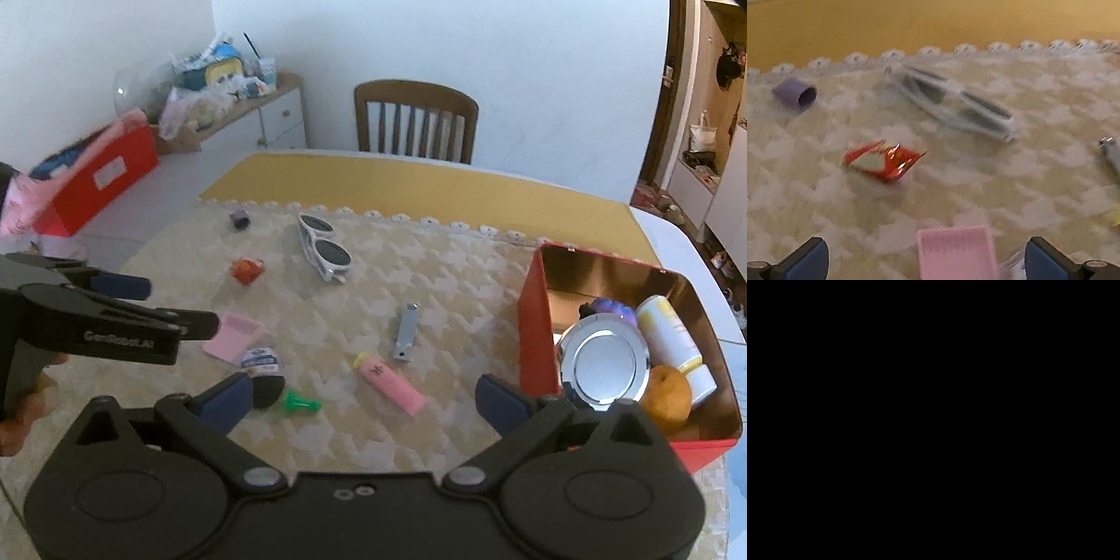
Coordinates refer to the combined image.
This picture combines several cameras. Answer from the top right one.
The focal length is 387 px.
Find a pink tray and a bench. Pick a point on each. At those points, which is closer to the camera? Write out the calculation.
Pink tray: at (957, 264), depth ≈ 21.2 cm
Bench: at (766, 169), depth ≈ 25.4 cm
Depths: 21.2 < 25.4
Closer to the camera: pink tray
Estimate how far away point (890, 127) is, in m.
0.286
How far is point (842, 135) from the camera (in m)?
0.280
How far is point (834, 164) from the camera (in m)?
0.261
